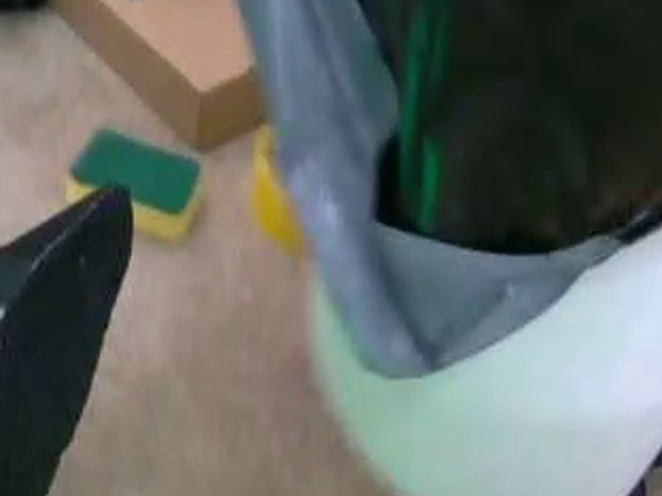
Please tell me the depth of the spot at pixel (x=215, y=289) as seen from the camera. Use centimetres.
62.0

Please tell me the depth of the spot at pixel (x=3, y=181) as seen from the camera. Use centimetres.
64.0

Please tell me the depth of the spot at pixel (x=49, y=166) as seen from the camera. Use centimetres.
66.7

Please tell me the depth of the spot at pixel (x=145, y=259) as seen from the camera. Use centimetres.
61.7

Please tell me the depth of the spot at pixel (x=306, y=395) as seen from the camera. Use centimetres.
56.9

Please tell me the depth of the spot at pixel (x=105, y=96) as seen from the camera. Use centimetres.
75.3

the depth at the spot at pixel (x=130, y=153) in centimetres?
66.2

